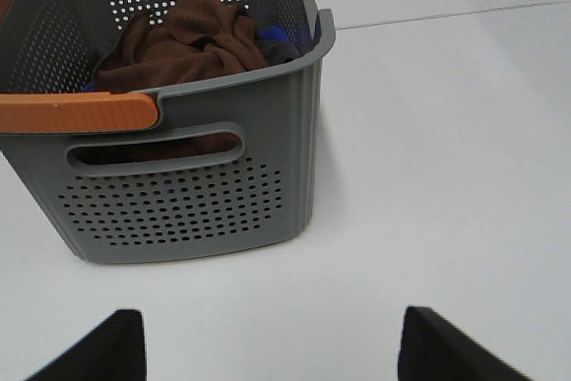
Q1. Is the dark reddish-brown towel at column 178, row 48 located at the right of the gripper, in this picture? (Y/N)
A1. N

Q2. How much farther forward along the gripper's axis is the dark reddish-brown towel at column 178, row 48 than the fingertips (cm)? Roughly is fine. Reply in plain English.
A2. Along the tool axis, the dark reddish-brown towel at column 178, row 48 sits beyond the tool tip by 42 centimetres.

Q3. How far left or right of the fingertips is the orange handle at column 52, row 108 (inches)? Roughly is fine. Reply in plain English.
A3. Measured left/right from the fingertips, the orange handle at column 52, row 108 sits 5 inches to the left.

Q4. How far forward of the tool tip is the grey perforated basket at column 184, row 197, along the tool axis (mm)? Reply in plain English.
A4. Along the tool axis, the grey perforated basket at column 184, row 197 sits beyond the tool tip by 258 millimetres.

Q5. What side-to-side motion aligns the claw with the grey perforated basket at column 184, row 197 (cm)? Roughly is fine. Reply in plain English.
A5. Compared with the fingertips, the grey perforated basket at column 184, row 197 sits off to the side by 6 centimetres to the left.

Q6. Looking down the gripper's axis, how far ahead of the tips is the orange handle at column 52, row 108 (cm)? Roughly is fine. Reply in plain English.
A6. Moving straight along its axis, the tool tip reaches the level of the orange handle at column 52, row 108 after 20 centimetres.

